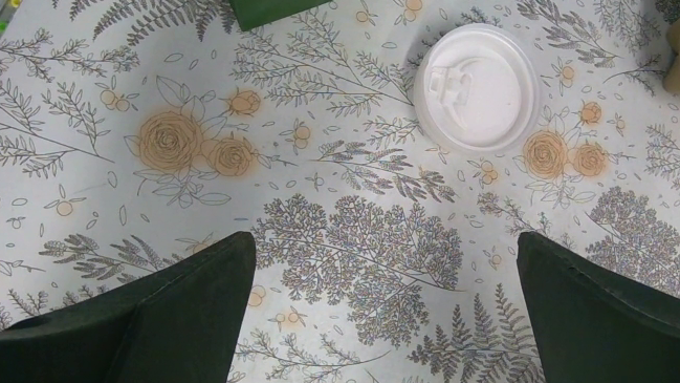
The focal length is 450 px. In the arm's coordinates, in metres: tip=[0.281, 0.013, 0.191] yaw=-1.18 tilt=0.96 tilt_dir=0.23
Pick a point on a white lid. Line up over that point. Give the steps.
White lid: at (475, 90)
Going straight down, the gripper lands at: (335, 221)
Gap right in the image ≈ 0.097 m
Gap up in the image ≈ 0.095 m
Image right, in the arm's axes = (cos(yaw), sin(yaw)) = (cos(-1.18), sin(-1.18)) = (0.381, -0.925)
Image up, in the arm's axes = (-sin(yaw), cos(yaw)) = (0.925, 0.381)
Move = gap right × image right + gap up × image up = 0.097 × (0.381, -0.925) + 0.095 × (0.925, 0.381) = (0.125, -0.054) m
Goal = tip + move = (0.281, 0.013) + (0.125, -0.054) = (0.406, -0.041) m
Distance to move = √(0.125² + (-0.054)²) = 0.136 m
Already lined up (within 0.02 m)? 0.136 ≥ 0.02, so no
